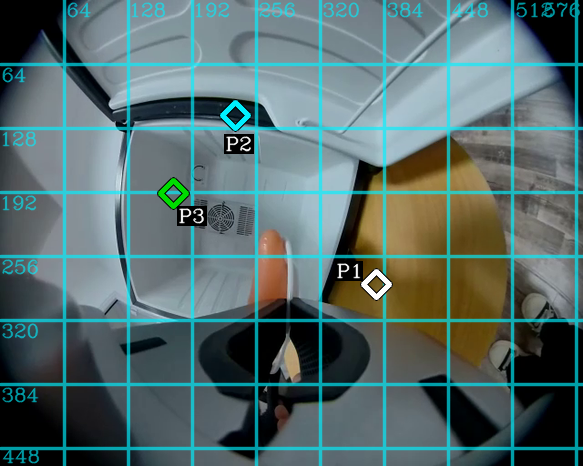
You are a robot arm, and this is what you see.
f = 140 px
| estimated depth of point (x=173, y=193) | 30.1 centimetres. |
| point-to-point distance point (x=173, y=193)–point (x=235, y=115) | 30.0 centimetres. |
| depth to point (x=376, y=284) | 19.2 centimetres. |
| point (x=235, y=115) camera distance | 13.8 centimetres. |
